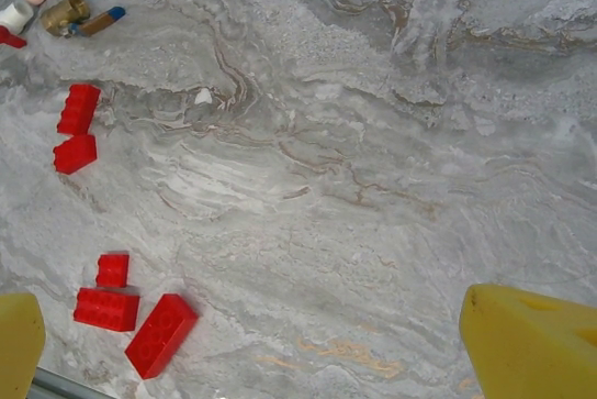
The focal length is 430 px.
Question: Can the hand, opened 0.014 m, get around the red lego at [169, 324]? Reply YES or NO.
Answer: NO

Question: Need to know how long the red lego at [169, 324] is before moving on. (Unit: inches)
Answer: 2.7

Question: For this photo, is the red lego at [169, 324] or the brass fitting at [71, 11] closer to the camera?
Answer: red lego

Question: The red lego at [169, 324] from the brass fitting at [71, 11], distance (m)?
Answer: 0.421

